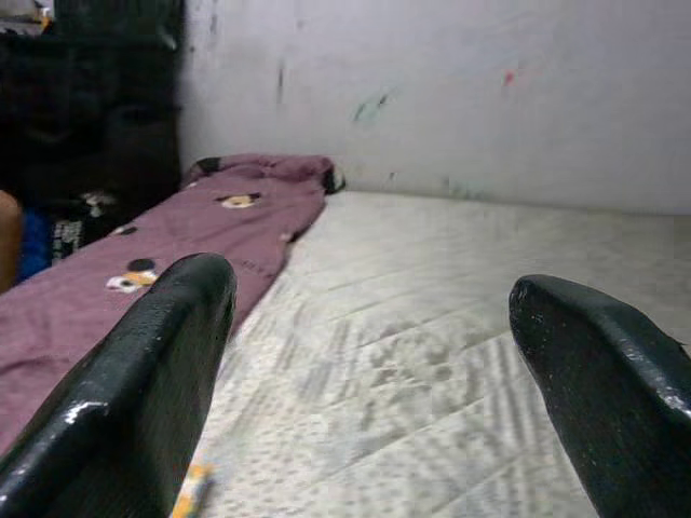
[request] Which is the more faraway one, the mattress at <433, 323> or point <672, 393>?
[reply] the mattress at <433, 323>
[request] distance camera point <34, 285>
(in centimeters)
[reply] 82.9 cm
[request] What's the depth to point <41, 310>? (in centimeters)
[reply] 74.6 cm
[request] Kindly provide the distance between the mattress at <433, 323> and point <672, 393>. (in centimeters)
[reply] 73.7 cm
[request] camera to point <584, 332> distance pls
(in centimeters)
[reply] 7.5 cm
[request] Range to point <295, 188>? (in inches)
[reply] 54.0 in
